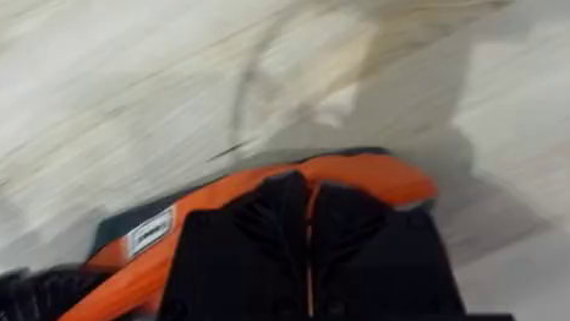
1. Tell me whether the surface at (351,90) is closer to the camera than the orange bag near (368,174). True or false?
false
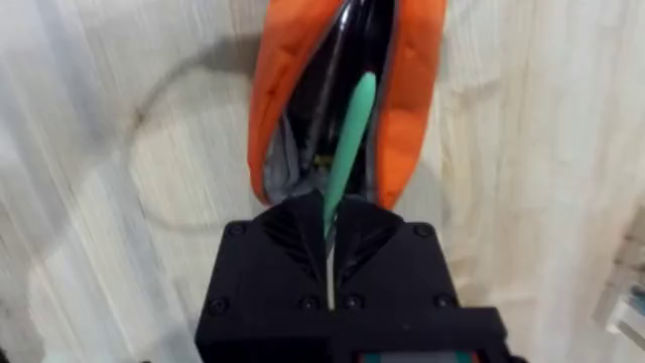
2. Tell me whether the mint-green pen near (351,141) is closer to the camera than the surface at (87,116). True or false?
true
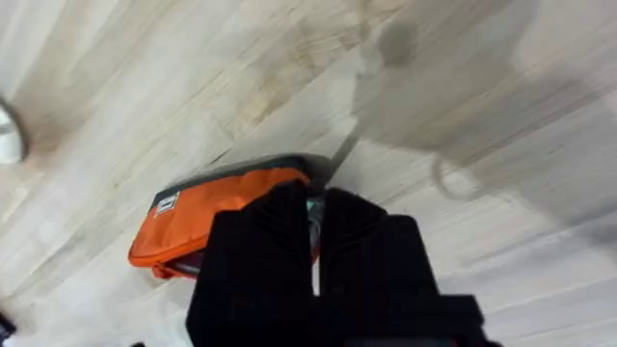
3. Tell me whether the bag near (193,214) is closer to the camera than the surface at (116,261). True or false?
true
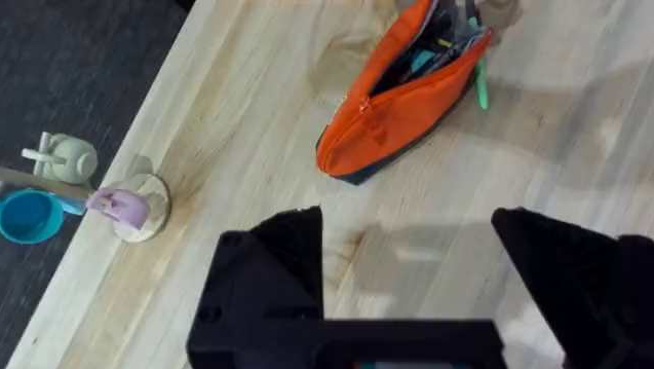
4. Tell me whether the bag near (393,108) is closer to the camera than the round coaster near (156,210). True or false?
true
